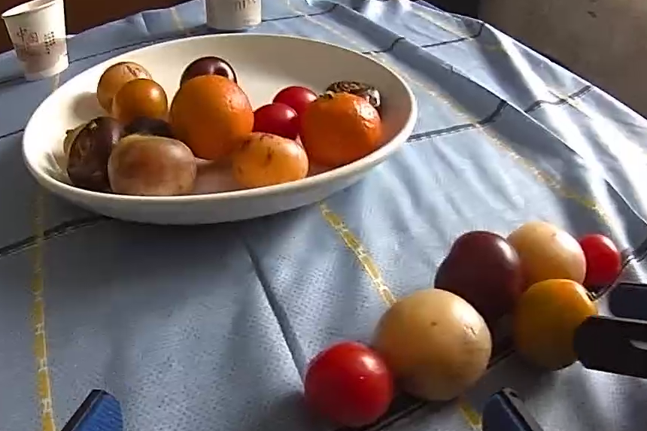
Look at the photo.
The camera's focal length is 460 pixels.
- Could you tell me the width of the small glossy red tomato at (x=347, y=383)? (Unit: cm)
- About 3.1 cm.
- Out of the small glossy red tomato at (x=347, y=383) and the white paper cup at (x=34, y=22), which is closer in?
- The small glossy red tomato, it seems.
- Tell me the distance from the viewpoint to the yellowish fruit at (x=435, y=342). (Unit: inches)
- I'd say 6.2 in.
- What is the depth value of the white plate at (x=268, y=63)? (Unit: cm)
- Roughly 36.6 cm.
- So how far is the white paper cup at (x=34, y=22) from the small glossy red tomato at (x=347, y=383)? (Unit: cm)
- Roughly 46.7 cm.
